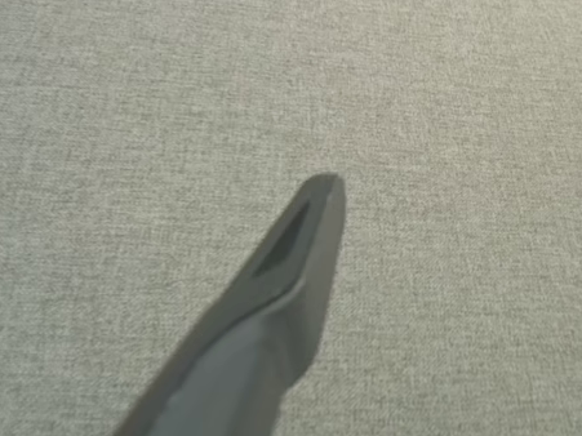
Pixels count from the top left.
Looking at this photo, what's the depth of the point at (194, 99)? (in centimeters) 21.8 cm.
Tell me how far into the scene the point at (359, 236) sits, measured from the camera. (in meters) 0.189 m.
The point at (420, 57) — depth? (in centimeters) 23.8 cm.
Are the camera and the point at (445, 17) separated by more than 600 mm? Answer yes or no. No.
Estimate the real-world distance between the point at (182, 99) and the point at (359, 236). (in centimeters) 7.6 cm.
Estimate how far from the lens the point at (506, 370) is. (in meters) 0.167 m.
